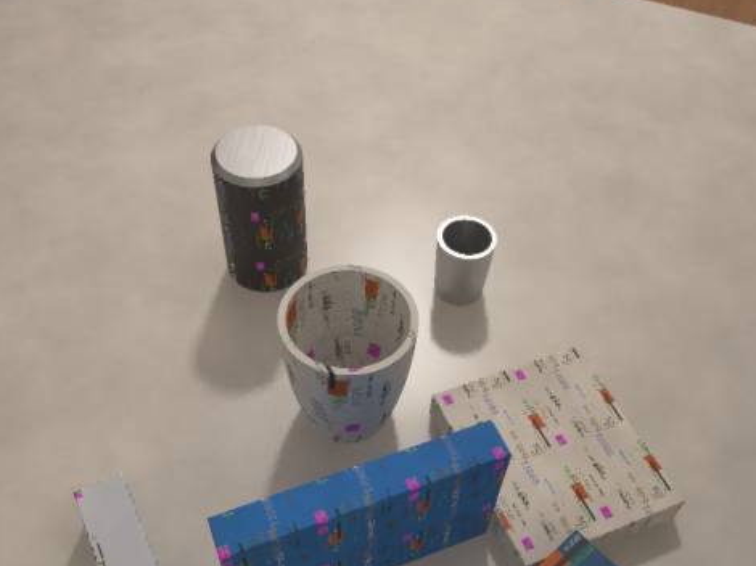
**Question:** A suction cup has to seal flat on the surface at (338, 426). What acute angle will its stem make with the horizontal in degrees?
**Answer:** 11°

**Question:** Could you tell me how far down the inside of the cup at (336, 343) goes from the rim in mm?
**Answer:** 98 mm

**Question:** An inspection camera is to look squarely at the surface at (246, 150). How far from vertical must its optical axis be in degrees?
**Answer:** 0°

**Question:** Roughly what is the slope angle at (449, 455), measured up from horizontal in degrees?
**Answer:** 0°

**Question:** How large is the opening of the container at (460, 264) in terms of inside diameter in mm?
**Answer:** 39 mm

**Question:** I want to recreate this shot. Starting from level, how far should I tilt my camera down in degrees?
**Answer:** 49°

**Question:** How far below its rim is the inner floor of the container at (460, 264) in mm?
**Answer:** 56 mm

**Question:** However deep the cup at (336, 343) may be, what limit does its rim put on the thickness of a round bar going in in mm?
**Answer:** 80 mm

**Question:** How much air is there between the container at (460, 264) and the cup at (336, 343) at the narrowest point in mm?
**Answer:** 83 mm

